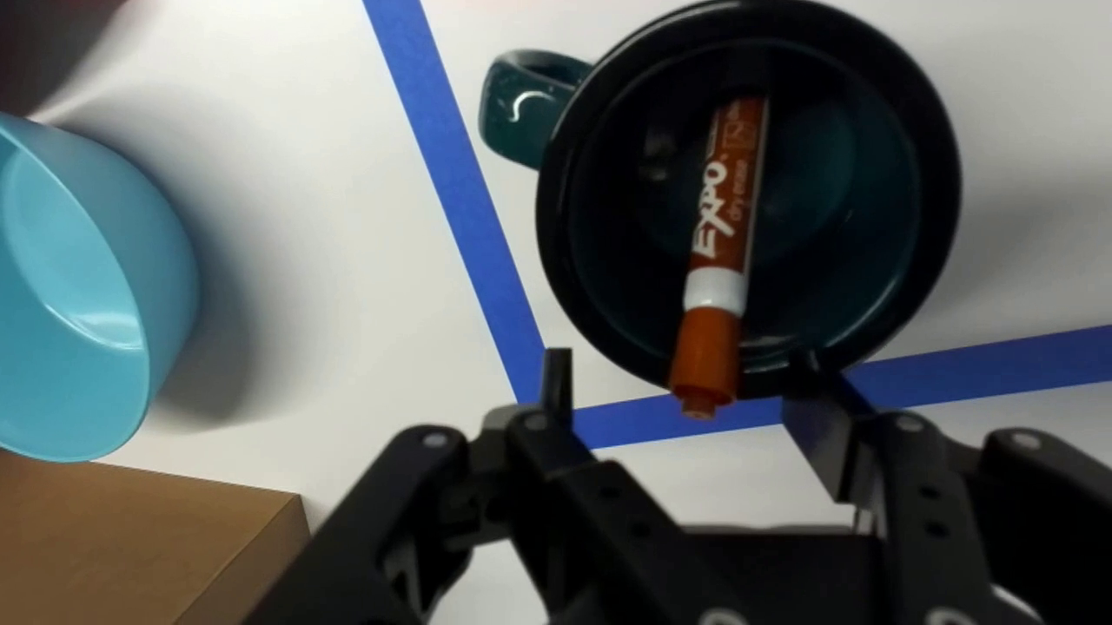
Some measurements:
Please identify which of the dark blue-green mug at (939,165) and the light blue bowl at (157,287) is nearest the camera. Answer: The dark blue-green mug.
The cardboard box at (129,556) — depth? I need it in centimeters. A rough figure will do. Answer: ~34 cm.
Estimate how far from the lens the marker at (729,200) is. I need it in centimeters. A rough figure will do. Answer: ~18 cm.
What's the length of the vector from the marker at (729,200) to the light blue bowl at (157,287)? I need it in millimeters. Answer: ~242 mm.
